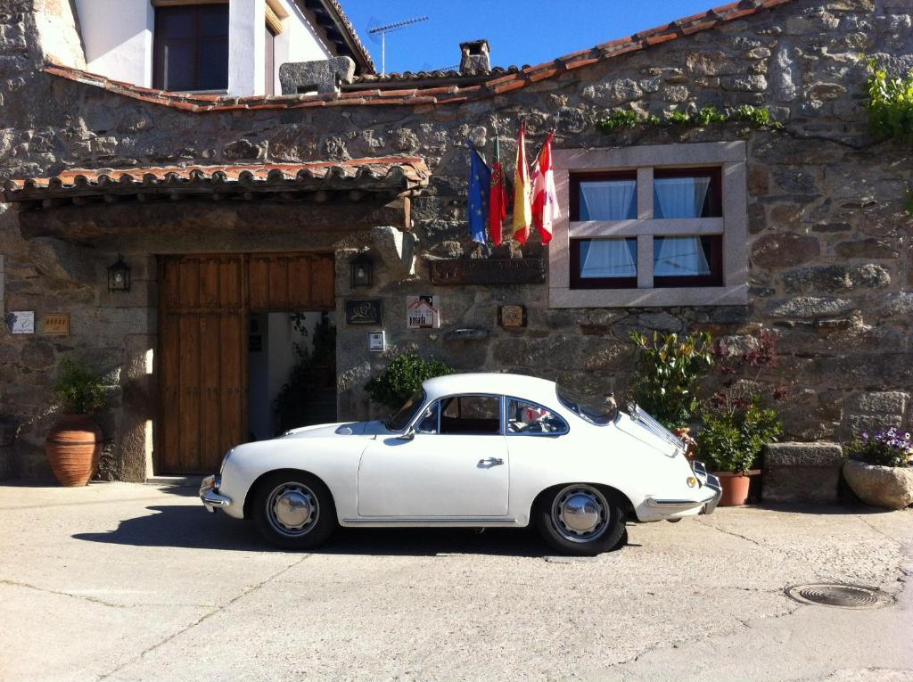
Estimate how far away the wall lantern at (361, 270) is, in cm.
818.0
